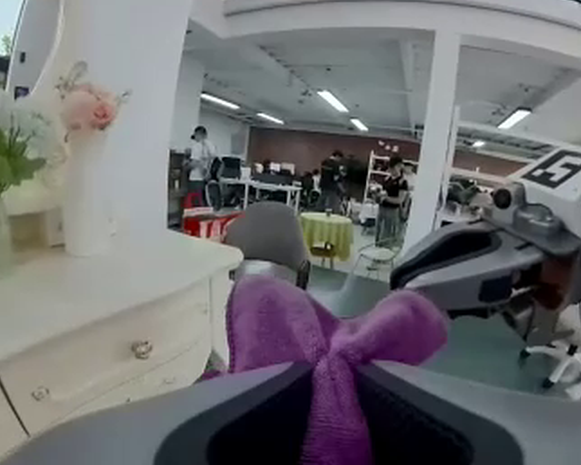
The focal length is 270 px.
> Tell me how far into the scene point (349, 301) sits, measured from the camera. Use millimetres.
2087 millimetres
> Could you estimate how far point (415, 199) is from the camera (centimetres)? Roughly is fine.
219 centimetres
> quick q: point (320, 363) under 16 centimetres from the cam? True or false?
true
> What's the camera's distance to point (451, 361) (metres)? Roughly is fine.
1.42 metres
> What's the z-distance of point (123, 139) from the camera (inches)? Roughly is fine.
29 inches
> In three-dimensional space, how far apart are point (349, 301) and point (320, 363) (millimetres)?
2090 millimetres
